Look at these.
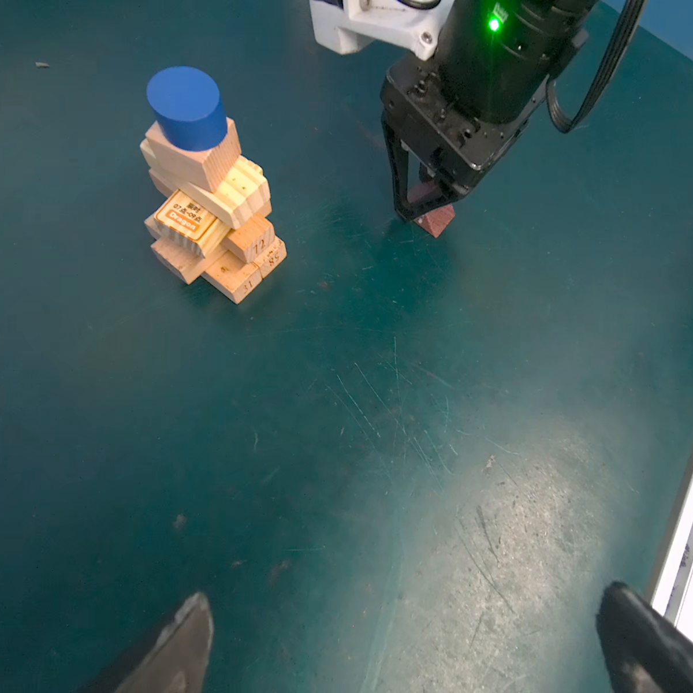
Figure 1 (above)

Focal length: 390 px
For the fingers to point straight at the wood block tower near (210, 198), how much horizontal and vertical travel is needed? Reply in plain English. To point right at the wood block tower near (210, 198), I need to shift 9.5 cm to the left and 7.8 cm up.
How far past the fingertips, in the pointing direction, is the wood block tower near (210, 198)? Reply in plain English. In the pointing direction, the distance still to close between the jaws and the wood block tower near (210, 198) is 15.5 cm.
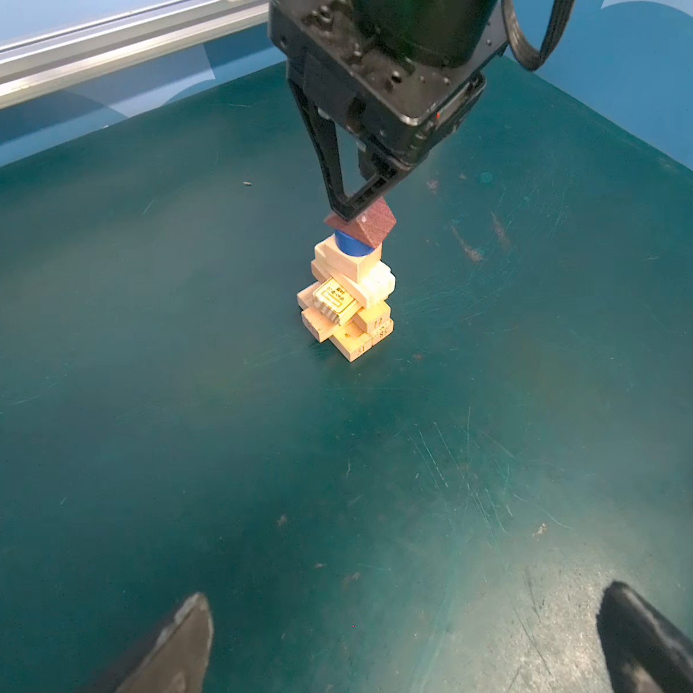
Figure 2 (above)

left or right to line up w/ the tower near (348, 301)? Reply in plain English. The lateral correction needed for the tower near (348, 301) is to the left.
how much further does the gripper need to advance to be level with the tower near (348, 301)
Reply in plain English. The axial distance from the jaws to the tower near (348, 301) is 22.2 cm.
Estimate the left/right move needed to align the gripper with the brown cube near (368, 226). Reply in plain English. To line the gripper up with the brown cube near (368, 226), it needs to move 1.9 cm to the left.
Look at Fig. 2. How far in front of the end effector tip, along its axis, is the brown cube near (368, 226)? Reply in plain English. Along where the gripper points, the separation between its tips and the brown cube near (368, 226) is 19.7 cm.
